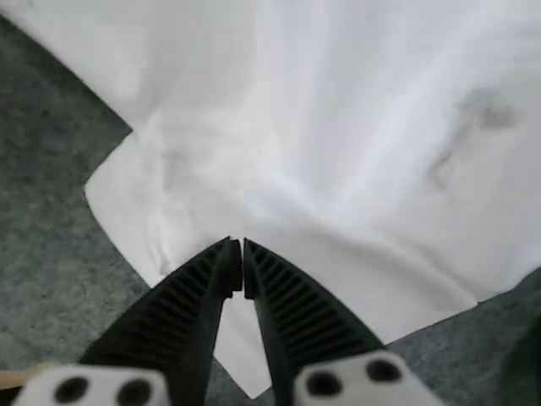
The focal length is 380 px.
distance point (188, 96) and point (155, 381)
Use inches. Tell me briefly. Answer: Just about 3.3 in.
Measure the straight-line distance from point (86, 330) to point (82, 315). Use inches. Tell me briefly. Answer: I get 0.3 in.
Tell me the distance from the viewpoint to point (82, 315). Use inches. Tell me briefly. Answer: I'd estimate 6.0 in.
camera to point (188, 96) distance pls
Use inches. Tell me briefly. Answer: That's 4.8 in.
In this image, is point (86, 330) over 10 in away from the camera? Yes or no? Answer: no
please estimate depth for point (532, 257)
Use inches. Tell me briefly. Answer: 5.8 in or so.
Which is further into the scene, point (169, 180) or point (155, 381)? Tell me briefly. Answer: Point (169, 180) is the more distant one.
